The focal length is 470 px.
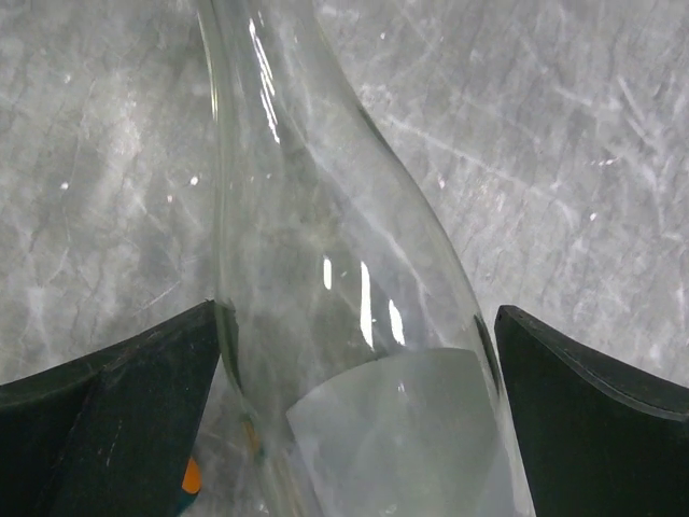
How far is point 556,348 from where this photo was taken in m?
0.10

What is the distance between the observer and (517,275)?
0.20m

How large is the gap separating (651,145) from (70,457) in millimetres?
248

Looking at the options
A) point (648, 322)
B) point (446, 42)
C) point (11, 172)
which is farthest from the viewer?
point (648, 322)

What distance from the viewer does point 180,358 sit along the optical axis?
0.12 meters

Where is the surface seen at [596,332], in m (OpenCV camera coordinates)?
(0.119, 0.035, 0.212)

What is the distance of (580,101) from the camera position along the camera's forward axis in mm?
205

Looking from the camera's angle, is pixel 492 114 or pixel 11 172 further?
pixel 492 114

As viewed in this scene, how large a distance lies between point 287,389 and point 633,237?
173 mm

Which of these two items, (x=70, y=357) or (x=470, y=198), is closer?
(x=70, y=357)

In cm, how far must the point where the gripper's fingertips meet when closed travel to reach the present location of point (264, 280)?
5.2

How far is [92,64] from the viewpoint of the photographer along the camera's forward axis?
0.17 meters

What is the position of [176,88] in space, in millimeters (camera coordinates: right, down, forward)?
(-63, -63, 178)

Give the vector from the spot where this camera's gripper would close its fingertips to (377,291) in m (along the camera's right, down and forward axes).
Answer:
(0.010, -0.005, 0.043)

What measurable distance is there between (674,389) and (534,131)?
151mm

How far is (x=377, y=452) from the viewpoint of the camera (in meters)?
0.19

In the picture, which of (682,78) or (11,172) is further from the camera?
(682,78)

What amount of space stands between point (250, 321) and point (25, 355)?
80 millimetres

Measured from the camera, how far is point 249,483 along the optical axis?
7.46 inches

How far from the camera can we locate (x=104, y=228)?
0.18m

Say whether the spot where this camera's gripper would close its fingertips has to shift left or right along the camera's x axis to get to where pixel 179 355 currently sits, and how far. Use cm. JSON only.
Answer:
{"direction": "left", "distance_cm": 4.6}

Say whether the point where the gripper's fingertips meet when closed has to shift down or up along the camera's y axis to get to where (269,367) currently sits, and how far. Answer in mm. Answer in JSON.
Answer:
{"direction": "down", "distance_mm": 25}

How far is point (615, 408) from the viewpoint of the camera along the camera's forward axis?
7.0 cm

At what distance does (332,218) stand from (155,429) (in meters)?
0.10

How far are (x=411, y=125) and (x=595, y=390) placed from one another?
0.462 feet

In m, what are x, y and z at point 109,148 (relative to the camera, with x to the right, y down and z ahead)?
(-0.086, -0.040, 0.176)

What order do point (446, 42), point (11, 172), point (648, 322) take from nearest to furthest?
point (11, 172) < point (446, 42) < point (648, 322)
